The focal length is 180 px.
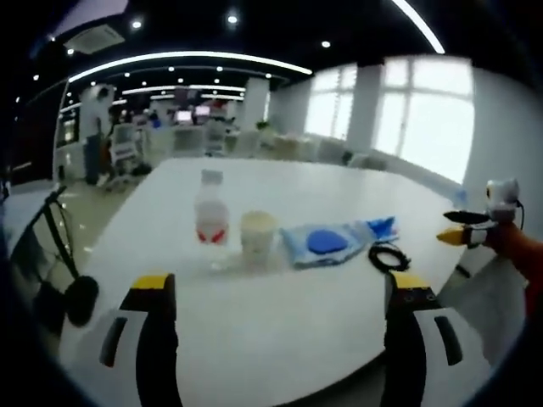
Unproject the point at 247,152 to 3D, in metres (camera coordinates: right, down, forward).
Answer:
(-0.426, -0.639, 2.368)

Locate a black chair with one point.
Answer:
(82,300)

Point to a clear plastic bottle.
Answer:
(210, 222)

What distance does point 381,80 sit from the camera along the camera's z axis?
7.379ft

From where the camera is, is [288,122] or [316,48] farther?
[288,122]

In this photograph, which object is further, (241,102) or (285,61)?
(241,102)

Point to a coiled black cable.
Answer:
[389, 258]

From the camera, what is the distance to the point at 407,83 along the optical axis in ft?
5.907

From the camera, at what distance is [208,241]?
25.9 cm

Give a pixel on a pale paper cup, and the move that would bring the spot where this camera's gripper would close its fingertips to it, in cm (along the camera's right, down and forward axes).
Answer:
[258,240], offset (-3.2, 1.9, 17.2)

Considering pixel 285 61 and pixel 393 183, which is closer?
pixel 393 183

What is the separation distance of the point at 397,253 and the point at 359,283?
0.567ft

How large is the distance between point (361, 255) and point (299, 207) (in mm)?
264

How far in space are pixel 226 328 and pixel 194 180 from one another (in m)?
0.617

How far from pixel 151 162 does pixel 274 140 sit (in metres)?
2.575

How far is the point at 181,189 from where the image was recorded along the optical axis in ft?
1.915

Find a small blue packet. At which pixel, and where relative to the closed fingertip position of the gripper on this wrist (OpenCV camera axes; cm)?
(383, 226), offset (32.3, 3.4, 35.3)

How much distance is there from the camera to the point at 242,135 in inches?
87.55

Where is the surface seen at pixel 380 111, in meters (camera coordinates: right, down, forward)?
(1.716, -1.478, 2.420)

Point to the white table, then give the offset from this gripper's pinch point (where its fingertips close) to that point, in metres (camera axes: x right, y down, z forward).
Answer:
(280,331), offset (0.005, 0.131, 0.075)

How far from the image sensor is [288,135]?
3.504 m

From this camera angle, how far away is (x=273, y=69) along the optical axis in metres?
4.287

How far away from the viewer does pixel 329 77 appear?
3449 millimetres
